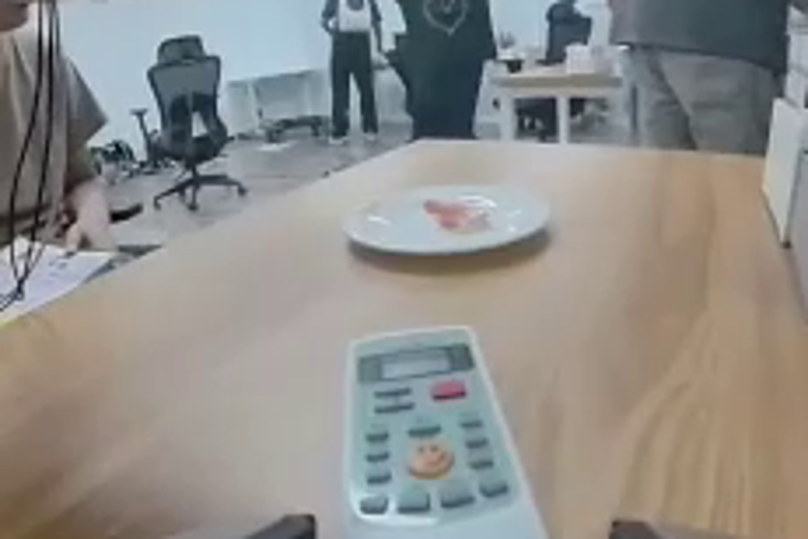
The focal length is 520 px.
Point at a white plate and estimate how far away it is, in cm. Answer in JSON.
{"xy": [435, 218], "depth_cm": 38.9}
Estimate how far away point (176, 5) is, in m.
4.588
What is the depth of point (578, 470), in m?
0.171
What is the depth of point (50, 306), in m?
0.305
